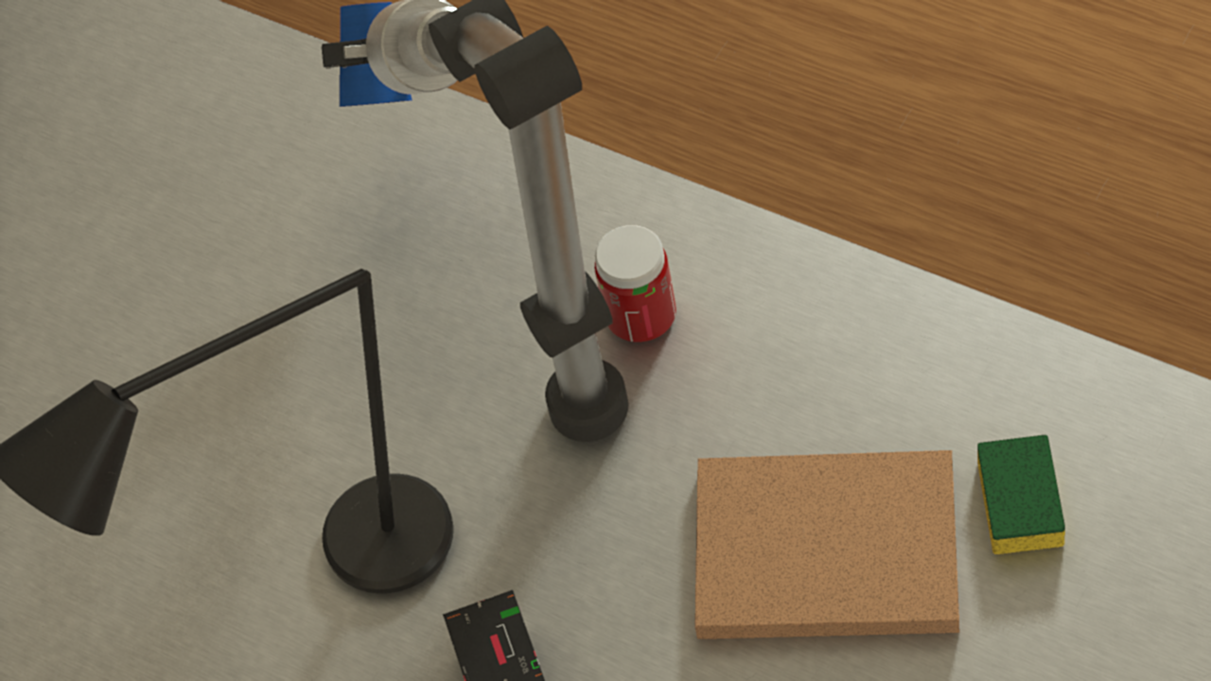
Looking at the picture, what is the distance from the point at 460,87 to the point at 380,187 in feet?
3.128

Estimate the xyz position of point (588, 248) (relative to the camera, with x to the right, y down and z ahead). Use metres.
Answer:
(-0.016, -0.087, 2.538)

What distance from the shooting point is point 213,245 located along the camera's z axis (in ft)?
8.509

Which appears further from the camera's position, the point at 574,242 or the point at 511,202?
the point at 511,202

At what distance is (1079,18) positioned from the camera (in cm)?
348.0

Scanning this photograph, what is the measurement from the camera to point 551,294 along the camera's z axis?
223.7cm

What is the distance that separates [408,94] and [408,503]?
0.387 m

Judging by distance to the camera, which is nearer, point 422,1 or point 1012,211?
point 422,1

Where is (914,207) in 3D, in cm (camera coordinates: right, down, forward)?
(38.4, -16.5, 335.0)

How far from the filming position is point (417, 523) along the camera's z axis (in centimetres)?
237.6

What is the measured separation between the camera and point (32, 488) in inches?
76.39

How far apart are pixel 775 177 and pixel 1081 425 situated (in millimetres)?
1088

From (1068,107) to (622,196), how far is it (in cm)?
102.6

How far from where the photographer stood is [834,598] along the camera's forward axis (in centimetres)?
228.0

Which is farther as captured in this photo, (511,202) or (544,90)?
(511,202)

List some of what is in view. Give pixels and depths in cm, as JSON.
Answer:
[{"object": "box", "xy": [826, 545], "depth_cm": 230.8}, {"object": "jar", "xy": [635, 283], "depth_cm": 239.2}]

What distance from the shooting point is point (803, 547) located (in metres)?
2.310

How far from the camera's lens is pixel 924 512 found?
2314 millimetres
